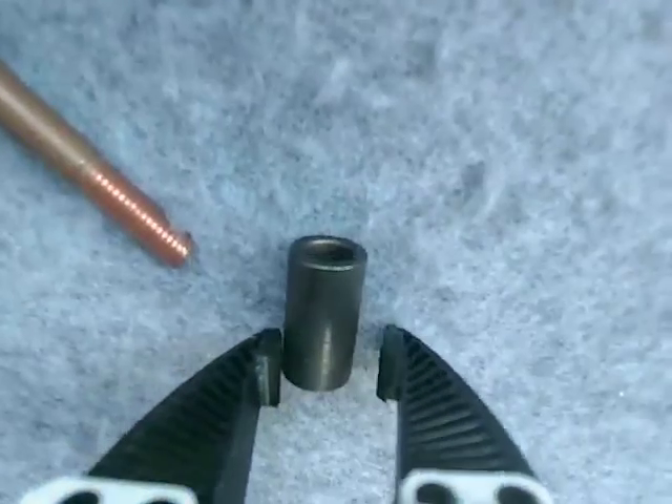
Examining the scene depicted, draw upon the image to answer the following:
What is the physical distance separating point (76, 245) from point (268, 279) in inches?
1.88

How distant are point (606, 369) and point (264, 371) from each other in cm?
9.2

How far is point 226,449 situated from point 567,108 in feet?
0.317

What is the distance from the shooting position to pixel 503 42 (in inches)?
3.79

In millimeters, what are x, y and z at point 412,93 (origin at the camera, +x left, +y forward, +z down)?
(-15, 101, -34)

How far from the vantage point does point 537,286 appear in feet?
0.391

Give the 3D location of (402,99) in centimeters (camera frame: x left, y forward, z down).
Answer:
(-1.3, 10.2, -3.3)

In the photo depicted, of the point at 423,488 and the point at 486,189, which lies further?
the point at 486,189

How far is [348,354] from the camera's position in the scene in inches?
4.41

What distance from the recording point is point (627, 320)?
123mm

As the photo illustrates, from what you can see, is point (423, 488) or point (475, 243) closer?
point (423, 488)

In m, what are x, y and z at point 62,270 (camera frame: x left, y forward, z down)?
(0.071, 0.121, 0.005)

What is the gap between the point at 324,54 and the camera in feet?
0.323

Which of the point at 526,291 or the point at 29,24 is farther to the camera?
the point at 526,291

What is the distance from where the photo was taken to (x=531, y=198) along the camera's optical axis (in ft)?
0.360

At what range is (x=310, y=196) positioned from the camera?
0.111 meters

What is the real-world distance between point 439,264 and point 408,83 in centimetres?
4.4

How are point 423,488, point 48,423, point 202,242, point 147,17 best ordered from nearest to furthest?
point 423,488 < point 147,17 < point 202,242 < point 48,423

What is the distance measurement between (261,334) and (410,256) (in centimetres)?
4.1

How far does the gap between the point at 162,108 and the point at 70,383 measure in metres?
0.085

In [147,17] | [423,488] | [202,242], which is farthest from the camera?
[202,242]

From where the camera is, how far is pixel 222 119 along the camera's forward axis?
4.11 inches

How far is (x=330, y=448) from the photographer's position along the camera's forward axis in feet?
0.476
